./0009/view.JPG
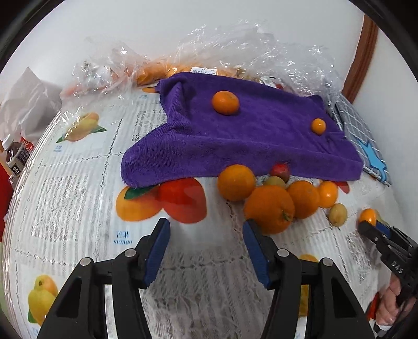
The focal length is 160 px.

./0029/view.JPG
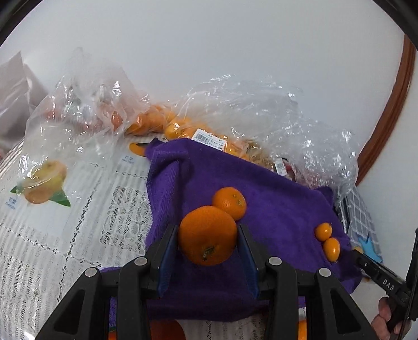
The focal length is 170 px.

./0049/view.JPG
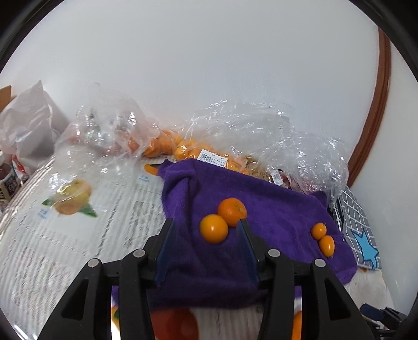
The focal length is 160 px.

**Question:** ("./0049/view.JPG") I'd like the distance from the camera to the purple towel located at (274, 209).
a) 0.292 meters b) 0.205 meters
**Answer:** a

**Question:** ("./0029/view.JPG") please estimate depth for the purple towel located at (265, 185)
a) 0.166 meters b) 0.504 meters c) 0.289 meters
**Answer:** c

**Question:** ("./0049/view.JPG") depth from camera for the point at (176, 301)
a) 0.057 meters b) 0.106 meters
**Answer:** b

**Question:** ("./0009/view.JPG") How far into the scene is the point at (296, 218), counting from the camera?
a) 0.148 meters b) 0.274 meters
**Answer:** a

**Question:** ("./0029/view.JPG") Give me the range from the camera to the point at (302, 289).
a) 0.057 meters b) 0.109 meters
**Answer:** a

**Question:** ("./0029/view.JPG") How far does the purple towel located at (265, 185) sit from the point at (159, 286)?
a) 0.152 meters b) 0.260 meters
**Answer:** b

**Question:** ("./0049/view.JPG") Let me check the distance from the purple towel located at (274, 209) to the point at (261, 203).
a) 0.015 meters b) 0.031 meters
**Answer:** b

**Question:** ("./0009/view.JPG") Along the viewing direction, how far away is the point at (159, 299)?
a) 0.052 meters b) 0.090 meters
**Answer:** b

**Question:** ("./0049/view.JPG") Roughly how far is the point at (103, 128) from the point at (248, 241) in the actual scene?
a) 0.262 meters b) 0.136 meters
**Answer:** a

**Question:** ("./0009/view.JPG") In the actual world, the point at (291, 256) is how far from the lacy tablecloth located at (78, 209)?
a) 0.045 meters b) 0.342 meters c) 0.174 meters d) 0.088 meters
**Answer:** c

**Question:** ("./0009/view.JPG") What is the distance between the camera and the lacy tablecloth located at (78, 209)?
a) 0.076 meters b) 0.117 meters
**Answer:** b

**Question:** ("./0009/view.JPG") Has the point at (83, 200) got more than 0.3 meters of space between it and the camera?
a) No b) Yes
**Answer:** a

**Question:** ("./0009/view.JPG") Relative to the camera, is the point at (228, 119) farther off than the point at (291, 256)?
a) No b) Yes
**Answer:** b

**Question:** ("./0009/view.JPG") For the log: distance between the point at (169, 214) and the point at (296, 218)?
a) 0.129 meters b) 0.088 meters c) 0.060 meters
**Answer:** a

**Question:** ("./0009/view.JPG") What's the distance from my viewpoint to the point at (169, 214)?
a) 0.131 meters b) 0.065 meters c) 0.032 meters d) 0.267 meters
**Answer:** a

